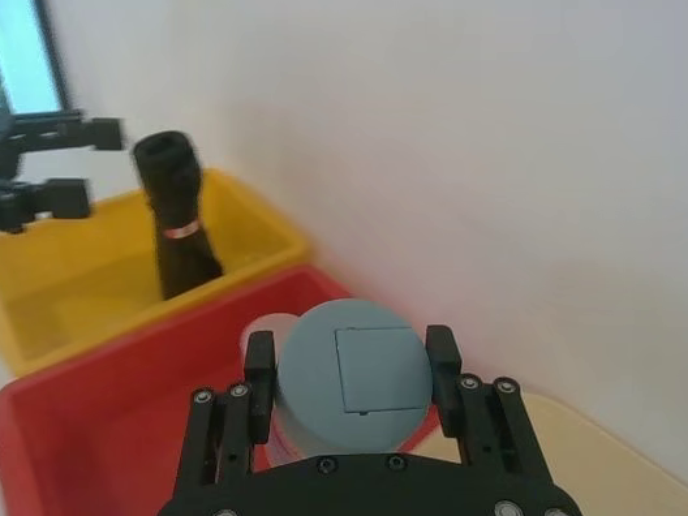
Operator: How much distance separates the camera from the spot at pixel (508, 348) (cm)? Just the number.
Robot: 35
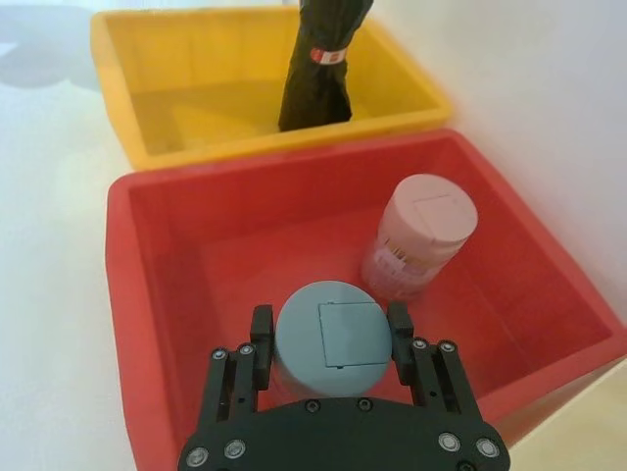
Operator: How much distance separates the camera from the spot at pixel (513, 160) (cm)? Just the number.
Robot: 29
